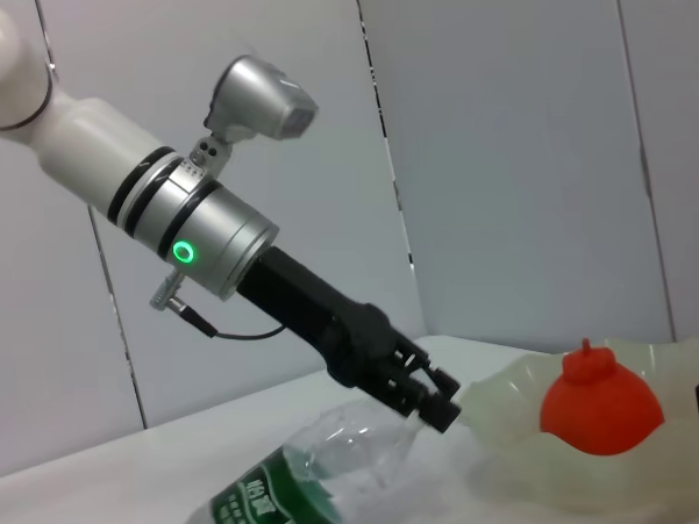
sensor-to-spot at pixel (543, 519) distance = 44.2 cm.
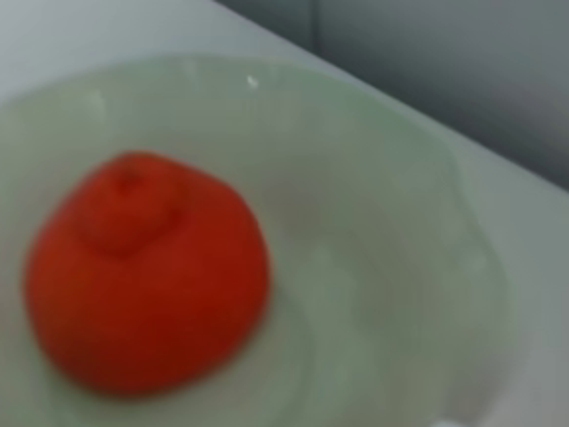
sensor-to-spot at pixel (174, 130) distance = 45.0 cm.
